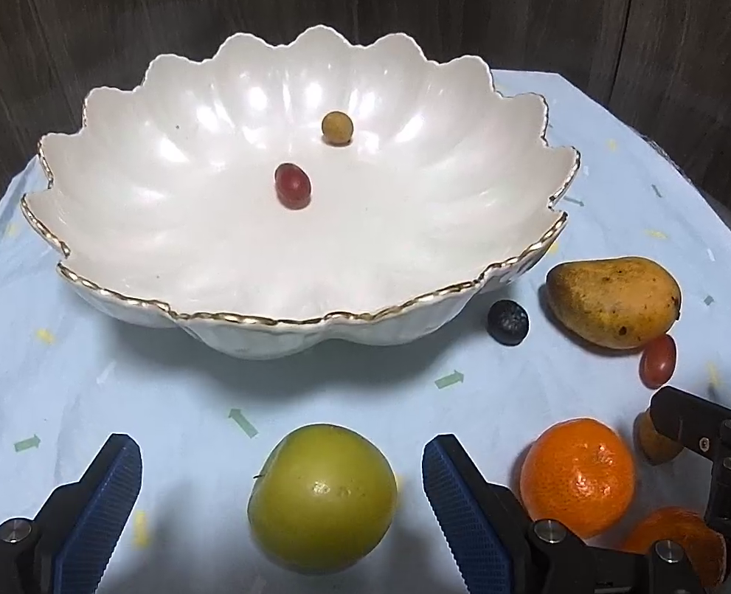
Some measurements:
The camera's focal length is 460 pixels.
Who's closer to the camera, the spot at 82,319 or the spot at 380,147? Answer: the spot at 82,319
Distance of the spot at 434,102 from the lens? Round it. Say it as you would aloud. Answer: twenty-nine centimetres
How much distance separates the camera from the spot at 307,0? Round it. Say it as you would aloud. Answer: fifty-one centimetres
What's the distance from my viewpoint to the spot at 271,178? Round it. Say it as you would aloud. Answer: twenty-seven centimetres
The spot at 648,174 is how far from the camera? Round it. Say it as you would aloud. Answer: thirty-one centimetres
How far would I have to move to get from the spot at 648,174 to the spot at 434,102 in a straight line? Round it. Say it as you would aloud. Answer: nineteen centimetres
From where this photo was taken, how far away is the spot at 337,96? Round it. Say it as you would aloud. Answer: thirty-one centimetres
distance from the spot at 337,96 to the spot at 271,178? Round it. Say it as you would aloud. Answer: nine centimetres
